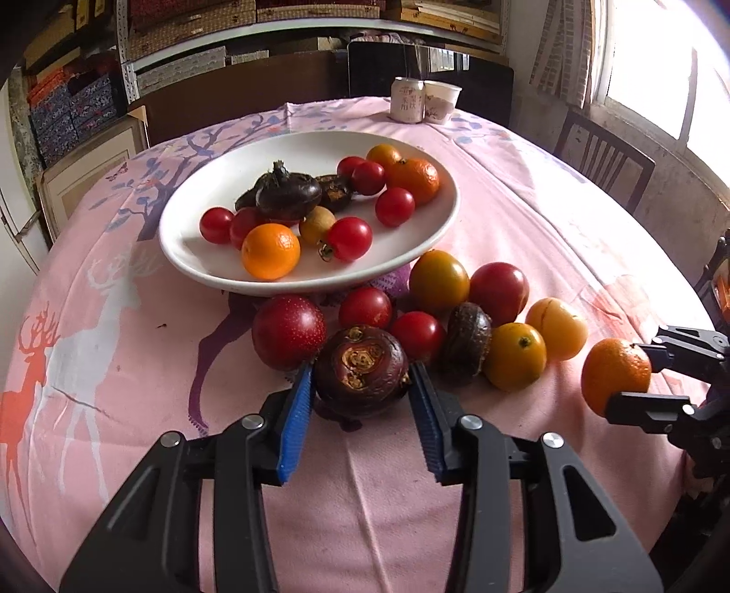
Okay, the orange-yellow fruit at (514, 356) versus the can at (407, 106): which one's closer to the camera?
[A] the orange-yellow fruit
[B] the can
[A] the orange-yellow fruit
Which of the speckled red fruit at (289, 331) or the paper cup at (440, 103) is the shorter distance from the camera?
[A] the speckled red fruit
[B] the paper cup
[A] the speckled red fruit
What depth would a depth sensor at the camera report for the white oval plate at (210, 265)?
[A] 18.2 cm
[B] 4.2 cm
[C] 8.8 cm
[D] 37.8 cm
[A] 18.2 cm
Is the spot at pixel (524, 125) less than 200 cm out from the lens?
[A] No
[B] Yes
[B] Yes
